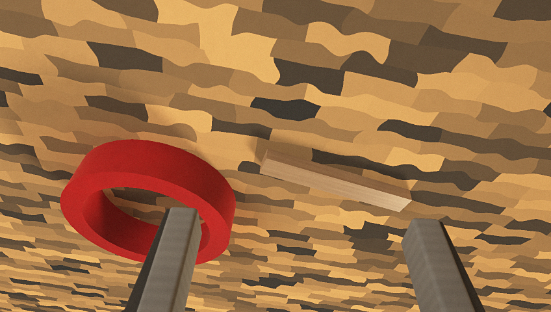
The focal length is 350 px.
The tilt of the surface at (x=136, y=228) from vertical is 0°.
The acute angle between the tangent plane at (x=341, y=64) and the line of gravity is 90°.
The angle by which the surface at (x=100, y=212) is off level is 90°.
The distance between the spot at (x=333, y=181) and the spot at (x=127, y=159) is 11.0 cm.
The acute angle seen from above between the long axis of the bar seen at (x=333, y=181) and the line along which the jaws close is 17°.
